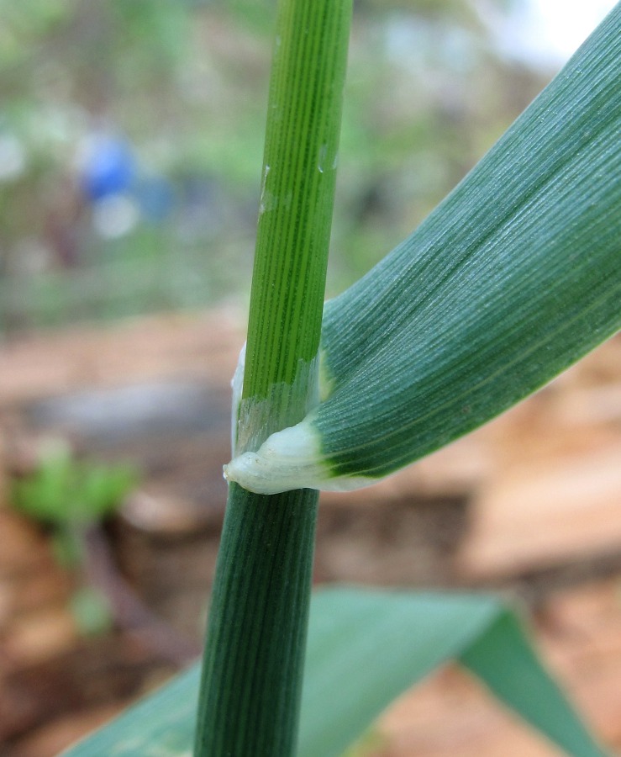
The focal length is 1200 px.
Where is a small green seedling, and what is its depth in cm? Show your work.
Location: (72, 515)
Opposite edges: (60, 439), (92, 631)
Apparent size = √((92 - 60)² + (631 - 439)²) = 195 px
Actual size ≈ 3.2 cm
Distance from the camera = focal length × actual size / apparent size = 1200 × 3.2 / 195 = 19.7 cm
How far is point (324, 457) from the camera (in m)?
0.097
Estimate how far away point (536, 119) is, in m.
0.096
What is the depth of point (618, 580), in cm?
24.3
